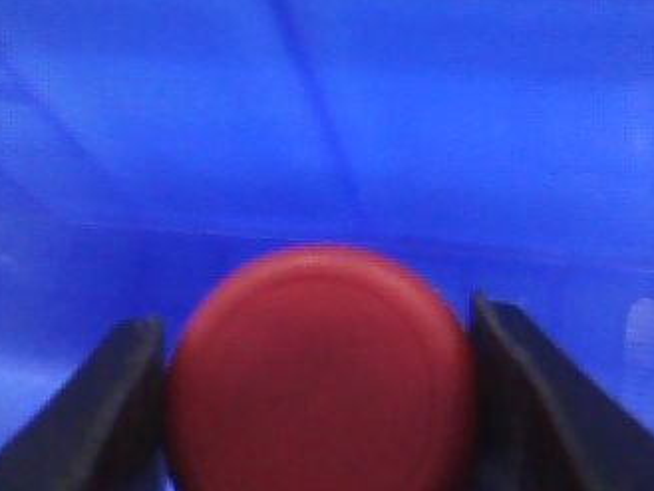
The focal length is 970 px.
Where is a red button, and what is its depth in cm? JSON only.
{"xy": [325, 380], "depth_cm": 11.0}
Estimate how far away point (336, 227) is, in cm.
24.9
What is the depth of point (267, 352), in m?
0.109
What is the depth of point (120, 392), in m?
0.094
